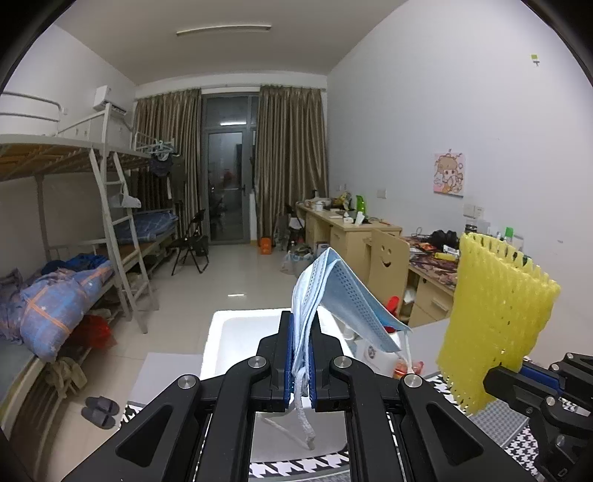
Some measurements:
### Is pixel [417, 172] nearer the camera than pixel [200, 170], or is it the reverse? Reply in plain English.
Pixel [417, 172] is nearer the lens.

### How far away does pixel [281, 88] sit from the point where this was shot? A rough figure will do. Reply in plain English.
Approximately 10 feet.

### Pixel [291, 256] — depth? A rough figure will do. Reply in plain English.
Approximately 9 feet.

